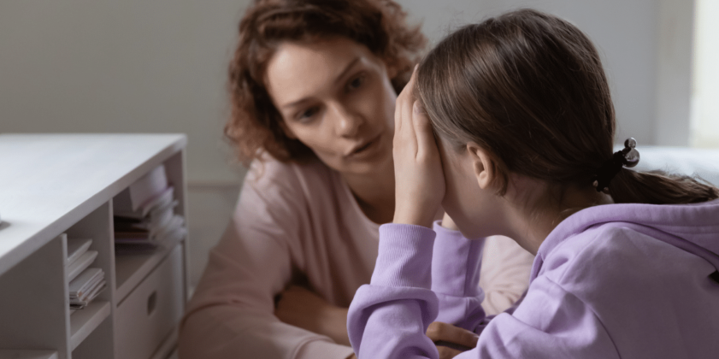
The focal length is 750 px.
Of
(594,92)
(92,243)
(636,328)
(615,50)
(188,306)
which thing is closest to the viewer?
(636,328)

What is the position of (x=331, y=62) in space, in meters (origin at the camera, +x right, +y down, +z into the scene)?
(-0.05, -0.20, 1.30)

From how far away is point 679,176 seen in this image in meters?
0.87

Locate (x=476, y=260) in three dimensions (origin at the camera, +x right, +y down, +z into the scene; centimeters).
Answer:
(17, 12, 108)

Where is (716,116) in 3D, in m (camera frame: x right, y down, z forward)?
(0.96, -0.17, 1.98)

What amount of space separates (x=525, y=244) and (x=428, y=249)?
0.39 ft

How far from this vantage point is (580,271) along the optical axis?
26.3 inches

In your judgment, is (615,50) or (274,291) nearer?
(274,291)

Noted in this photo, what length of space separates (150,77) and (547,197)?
1301 mm

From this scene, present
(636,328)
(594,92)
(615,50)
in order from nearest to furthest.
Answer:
1. (636,328)
2. (594,92)
3. (615,50)

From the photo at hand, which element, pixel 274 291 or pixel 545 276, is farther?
pixel 274 291

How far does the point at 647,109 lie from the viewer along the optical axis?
1831 millimetres

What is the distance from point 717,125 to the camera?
6.51ft

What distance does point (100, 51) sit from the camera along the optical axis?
1.88 meters

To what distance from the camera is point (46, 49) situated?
189cm

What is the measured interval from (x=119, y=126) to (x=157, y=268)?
734 mm

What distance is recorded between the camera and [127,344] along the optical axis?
114cm

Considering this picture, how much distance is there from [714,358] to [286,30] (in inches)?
35.6

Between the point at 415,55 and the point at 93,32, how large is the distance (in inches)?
31.8

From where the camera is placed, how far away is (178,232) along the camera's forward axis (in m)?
1.40

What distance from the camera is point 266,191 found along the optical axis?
1.42 m

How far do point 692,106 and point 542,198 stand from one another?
1.18 metres

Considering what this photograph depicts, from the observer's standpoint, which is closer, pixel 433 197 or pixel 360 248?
pixel 433 197
